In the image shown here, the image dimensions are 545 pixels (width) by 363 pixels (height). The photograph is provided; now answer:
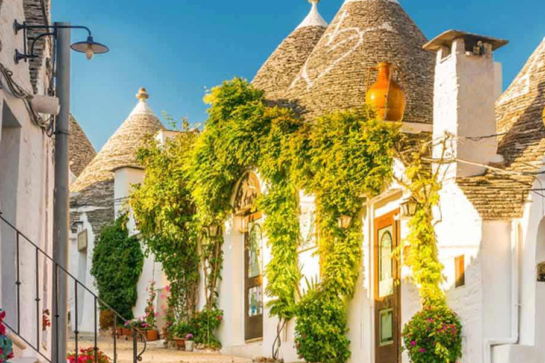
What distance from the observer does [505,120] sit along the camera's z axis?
55.7 feet

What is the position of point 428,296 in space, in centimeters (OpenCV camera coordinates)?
(213, 157, 1508)

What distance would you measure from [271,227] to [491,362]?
5.67 metres

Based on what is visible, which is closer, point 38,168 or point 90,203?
point 38,168

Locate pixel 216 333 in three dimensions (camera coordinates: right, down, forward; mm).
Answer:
(-1099, 2973, 21615)

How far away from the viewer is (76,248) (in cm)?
2957

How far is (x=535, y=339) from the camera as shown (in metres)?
14.1

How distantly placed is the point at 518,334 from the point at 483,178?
2212 millimetres

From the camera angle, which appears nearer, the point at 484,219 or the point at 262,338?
the point at 484,219

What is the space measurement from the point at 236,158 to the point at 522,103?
5.85 m

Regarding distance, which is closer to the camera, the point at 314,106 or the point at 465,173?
the point at 465,173

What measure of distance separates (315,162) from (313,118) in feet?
6.13

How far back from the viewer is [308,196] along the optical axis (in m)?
18.4

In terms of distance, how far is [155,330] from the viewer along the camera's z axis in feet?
78.4

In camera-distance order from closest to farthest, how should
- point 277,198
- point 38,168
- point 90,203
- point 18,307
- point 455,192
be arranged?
point 18,307, point 38,168, point 455,192, point 277,198, point 90,203

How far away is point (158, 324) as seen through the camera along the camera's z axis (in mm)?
24235

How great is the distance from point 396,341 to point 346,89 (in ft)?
18.7

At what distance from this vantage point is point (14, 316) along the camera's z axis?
10843 millimetres

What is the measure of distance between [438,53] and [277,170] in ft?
12.8

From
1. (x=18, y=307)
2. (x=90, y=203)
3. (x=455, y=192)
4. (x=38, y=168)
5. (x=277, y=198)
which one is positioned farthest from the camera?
(x=90, y=203)

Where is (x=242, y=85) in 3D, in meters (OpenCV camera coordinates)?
(-0.57, -1.81, 20.98)

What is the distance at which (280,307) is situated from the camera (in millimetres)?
18387

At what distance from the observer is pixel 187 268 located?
74.8ft
